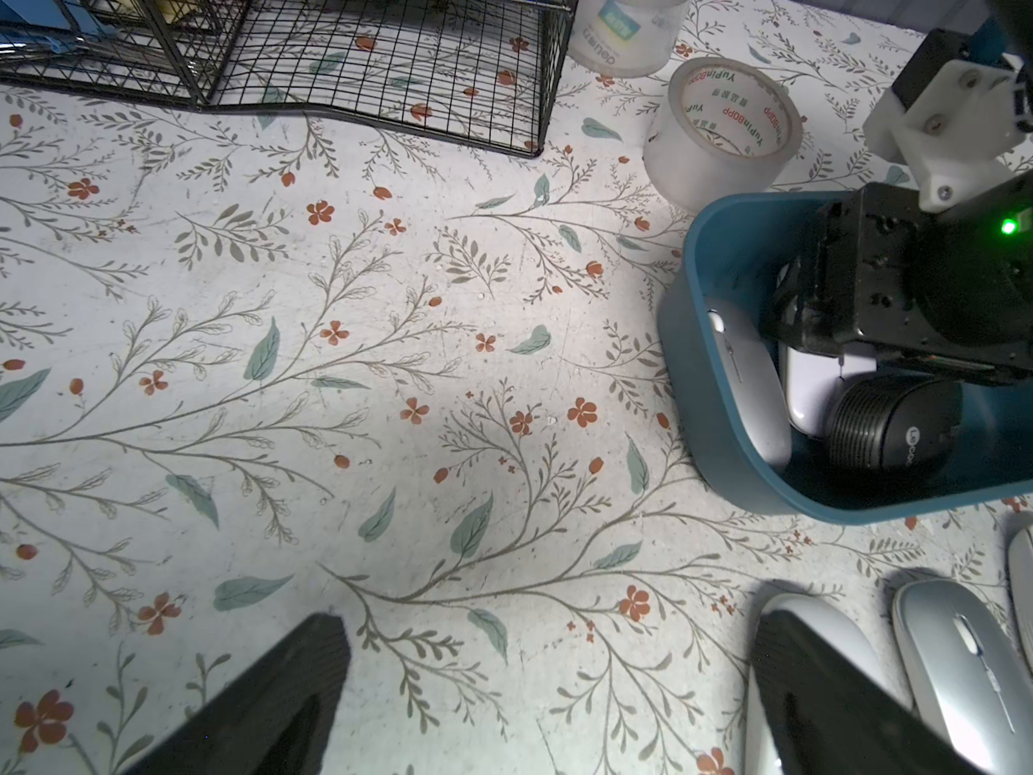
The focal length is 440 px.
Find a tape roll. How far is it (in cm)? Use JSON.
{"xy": [727, 127], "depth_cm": 33.5}
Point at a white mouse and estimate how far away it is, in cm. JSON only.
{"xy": [818, 609], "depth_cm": 21.4}
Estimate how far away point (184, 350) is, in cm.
22.6
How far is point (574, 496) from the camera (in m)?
0.230
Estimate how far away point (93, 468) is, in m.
0.201
